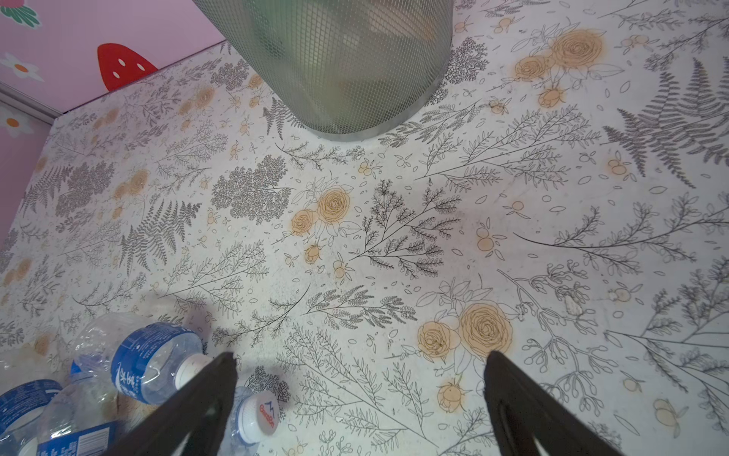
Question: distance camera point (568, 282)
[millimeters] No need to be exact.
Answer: About 198 millimetres.

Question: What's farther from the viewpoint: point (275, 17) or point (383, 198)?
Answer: Point (383, 198).

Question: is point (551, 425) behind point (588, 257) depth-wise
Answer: No.

